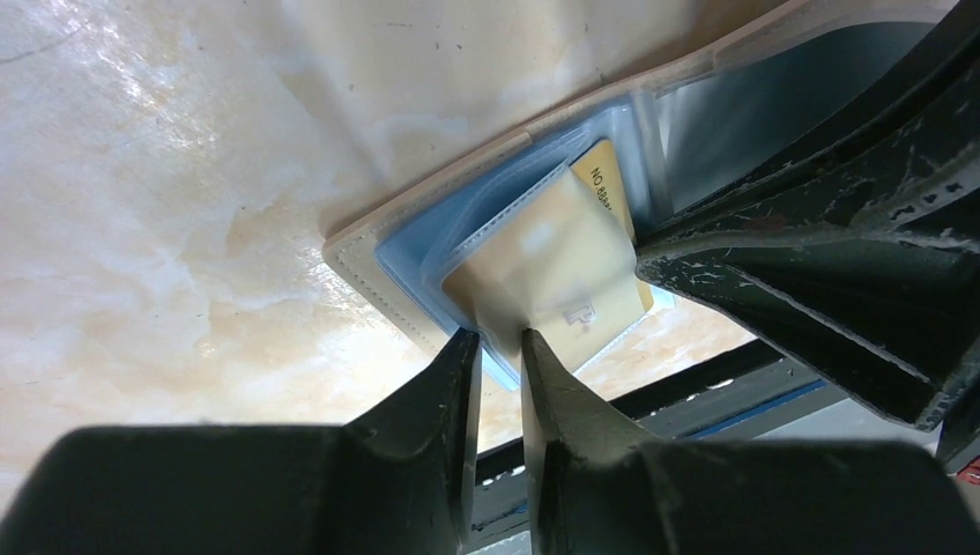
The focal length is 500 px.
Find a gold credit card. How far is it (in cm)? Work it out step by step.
Pixel: (546, 278)
Opposite edges: (486, 339), (629, 220)
Span in pixels = sqrt((629 - 486)^2 + (339 - 220)^2) = 186 px
Physical span ≈ 5.3 cm
Depth = focal length * physical span / span in pixels = 500 * 5.3 / 186 = 14.2 cm
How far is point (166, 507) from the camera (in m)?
0.03
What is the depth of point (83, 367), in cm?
13.2
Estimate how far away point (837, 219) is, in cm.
8.3
